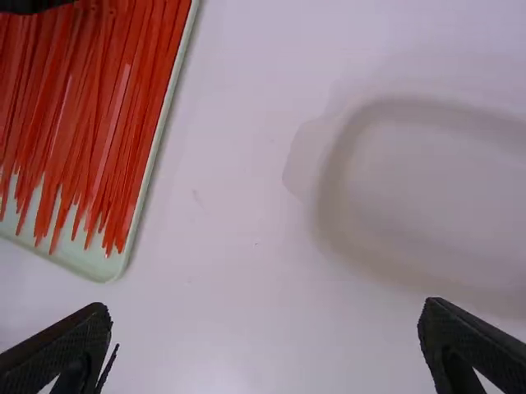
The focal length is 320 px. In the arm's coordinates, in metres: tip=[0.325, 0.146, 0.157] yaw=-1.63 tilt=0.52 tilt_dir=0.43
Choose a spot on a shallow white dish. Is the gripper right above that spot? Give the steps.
Shallow white dish: pixel (426, 189)
Where the gripper would land: (325, 240)
Error right in the image ≈ 0.081 m
Error up in the image ≈ 0.043 m
Image right, in the arm's axes = (cos(yaw), sin(yaw)) = (cos(-1.63), sin(-1.63)) = (-0.059, -0.998)
Image up, in the arm's axes = (-sin(yaw), cos(yaw)) = (0.998, -0.059)
Move = error right × image right + error up × image up = 0.081 × (-0.059, -0.998) + 0.043 × (0.998, -0.059) = (0.038, -0.083) m
Target = tip + move = (0.325, 0.146) + (0.038, -0.083) = (0.363, 0.063) m
Distance to move = √(0.038² + (-0.083)²) = 0.091 m
Lined up (within 0.02 m)? 0.091 ≥ 0.02, so no
